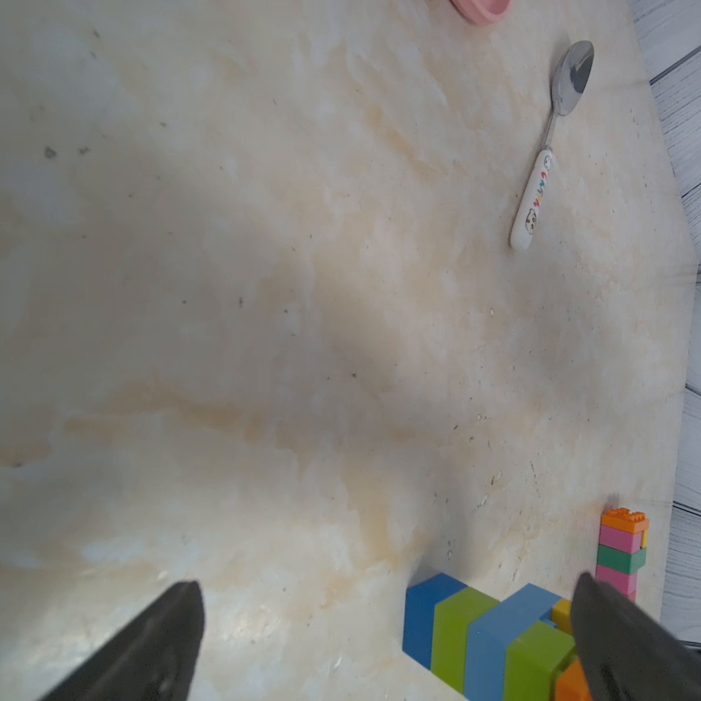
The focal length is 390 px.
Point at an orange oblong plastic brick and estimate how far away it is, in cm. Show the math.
Location: (620, 519)
Endpoints: (604, 513), (648, 526)
Apparent size = sqrt((648 - 604)^2 + (526 - 513)^2) = 46 px
Physical size ≈ 4.6 cm
Distance from the camera = focal length * physical size / apparent size = 390 * 4.6 / 46 = 39.0 cm
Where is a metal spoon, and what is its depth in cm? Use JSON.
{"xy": [573, 69], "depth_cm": 29.7}
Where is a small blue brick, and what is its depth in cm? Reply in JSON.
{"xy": [433, 590], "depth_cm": 20.8}
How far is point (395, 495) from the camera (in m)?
0.197
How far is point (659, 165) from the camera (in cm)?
53.8
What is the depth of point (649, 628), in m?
0.072
